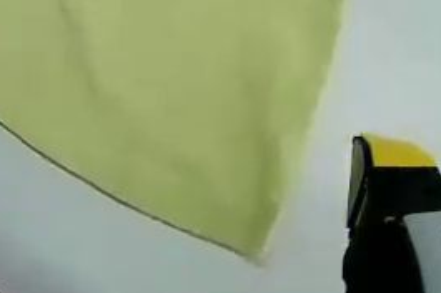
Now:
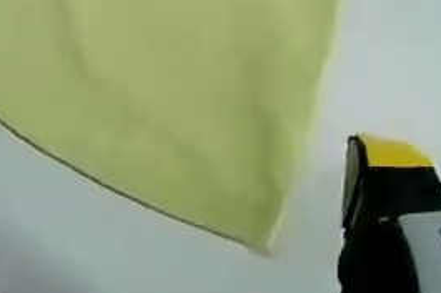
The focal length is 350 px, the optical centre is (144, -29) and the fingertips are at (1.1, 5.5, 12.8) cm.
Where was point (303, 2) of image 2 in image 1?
[304, 33]
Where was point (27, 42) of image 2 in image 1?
[38, 57]
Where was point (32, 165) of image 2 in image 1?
[40, 175]
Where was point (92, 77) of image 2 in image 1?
[100, 93]
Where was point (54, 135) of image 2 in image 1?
[62, 146]
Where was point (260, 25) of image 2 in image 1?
[261, 53]
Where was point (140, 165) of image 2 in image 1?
[144, 178]
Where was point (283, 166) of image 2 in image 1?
[278, 184]
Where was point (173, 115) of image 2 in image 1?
[177, 134]
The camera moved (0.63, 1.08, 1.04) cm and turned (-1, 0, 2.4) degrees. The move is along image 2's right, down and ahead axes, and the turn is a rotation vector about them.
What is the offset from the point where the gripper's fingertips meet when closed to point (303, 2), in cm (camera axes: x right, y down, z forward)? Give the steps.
Match in image 1: (304, 33)
Lens distortion: too large to triangulate
Depth ≈ 16.3 cm
Right of the camera ≈ 8.0 cm
Down from the camera ≈ 1.5 cm
From the fingertips = (right, down, depth) − fingertips = (8.0, 1.5, 16.3) − (1.1, 5.5, 12.8) = (6.9, -4.0, 3.5) cm
Would closing now pinch that exact spot? no
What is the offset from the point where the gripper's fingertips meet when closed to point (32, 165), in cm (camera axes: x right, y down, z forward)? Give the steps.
Match in image 1: (40, 175)
Lens distortion: too large to triangulate
Depth ≈ 14.5 cm
Right of the camera ≈ -5.4 cm
Down from the camera ≈ 9.4 cm
From the fingertips = (right, down, depth) − fingertips = (-5.4, 9.4, 14.5) − (1.1, 5.5, 12.8) = (-6.5, 3.9, 1.7) cm
Would closing now pinch that exact spot? no
